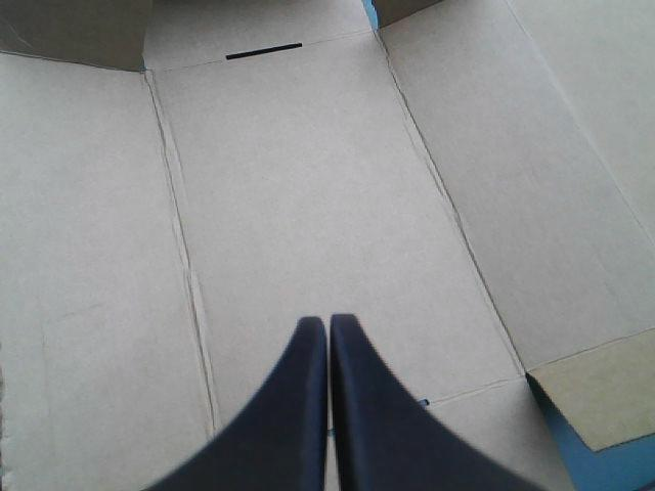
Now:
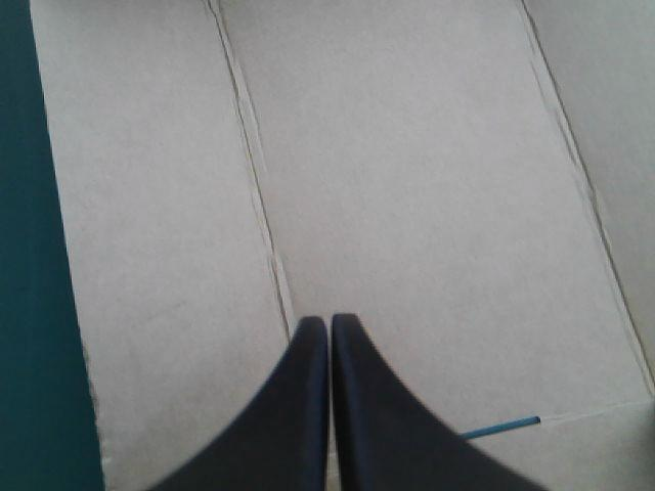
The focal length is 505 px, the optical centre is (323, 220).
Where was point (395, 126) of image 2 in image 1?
[299, 166]
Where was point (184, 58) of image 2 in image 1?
[121, 113]
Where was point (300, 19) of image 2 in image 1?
[222, 89]
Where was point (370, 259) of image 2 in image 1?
[278, 270]
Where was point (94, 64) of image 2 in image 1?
[39, 115]
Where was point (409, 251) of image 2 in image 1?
[312, 263]
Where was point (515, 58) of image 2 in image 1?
[390, 120]
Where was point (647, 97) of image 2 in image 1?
[489, 148]
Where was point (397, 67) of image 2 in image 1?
[300, 124]
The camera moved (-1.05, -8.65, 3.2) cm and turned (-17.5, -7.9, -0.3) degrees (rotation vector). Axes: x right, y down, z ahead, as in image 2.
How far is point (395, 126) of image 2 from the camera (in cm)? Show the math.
Same point in image 1: (299, 166)
Lens distortion: small
Corrected for the turn = (299, 166) rotated by (17.5, 7.9, 0.3) degrees = (371, -1)
Disparity in y = -1 − 126 = -127 px
Pixels from centre = -1 − 220 = -221 px
Depth = (focal length × move down − pixels from centre × move ahead) / disparity = (505 × (-8.65) − (-221) × 3.2) / (-127) = (-4368.25 − (-707.2)) / (-127) = -3661.05 / (-127) = 28.8 cm
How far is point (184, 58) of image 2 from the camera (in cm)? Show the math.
Same point in image 1: (121, 113)
Lens distortion: small
Corrected for the turn = (121, 113) rotated by (17.5, 7.9, 0.3) degrees = (181, -57)
Disparity in y = -57 − 58 = -115 px
Pixels from centre = -57 − 220 = -277 px
Depth = (focal length × move down − pixels from centre × move ahead) / disparity = (505 × (-8.65) − (-277) × 3.2) / (-115) = (-4368.25 − (-886.4)) / (-115) = -3481.85 / (-115) = 30.3 cm
